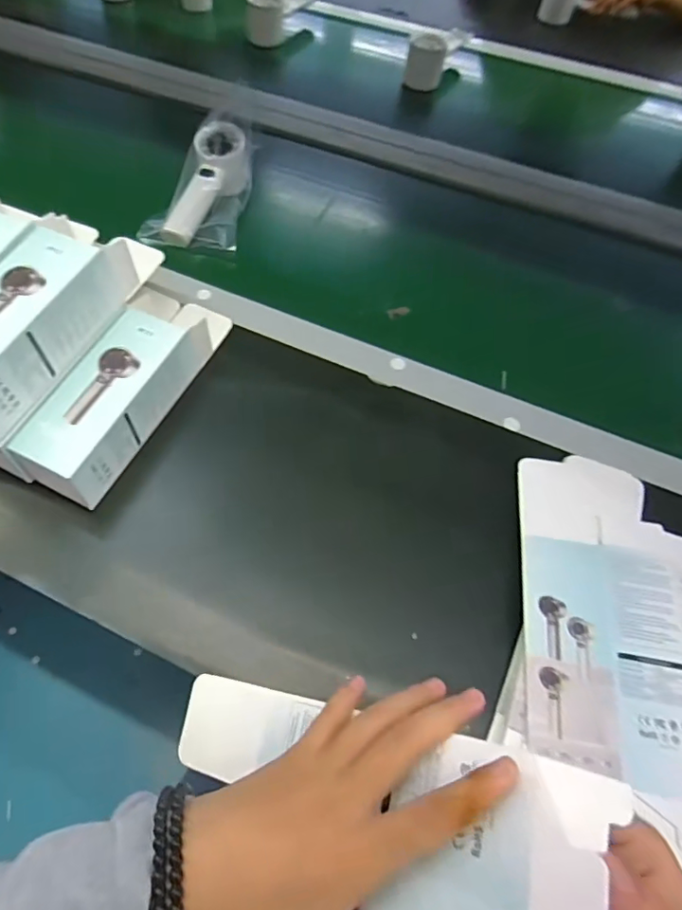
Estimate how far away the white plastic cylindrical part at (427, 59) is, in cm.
81.0
